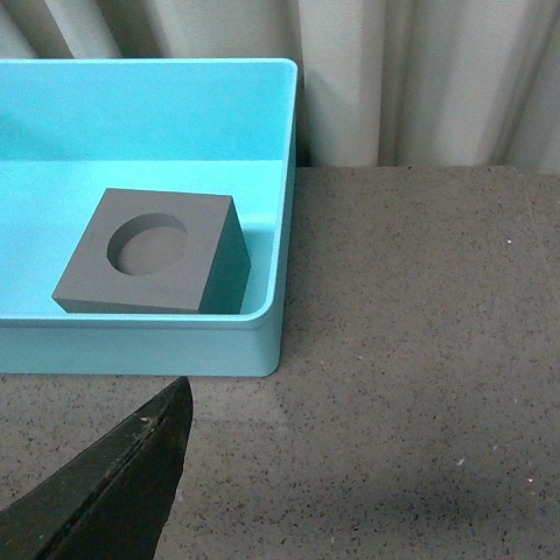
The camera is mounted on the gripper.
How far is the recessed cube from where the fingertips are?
~239 mm
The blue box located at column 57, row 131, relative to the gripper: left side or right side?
left
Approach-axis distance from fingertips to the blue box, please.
~360 mm
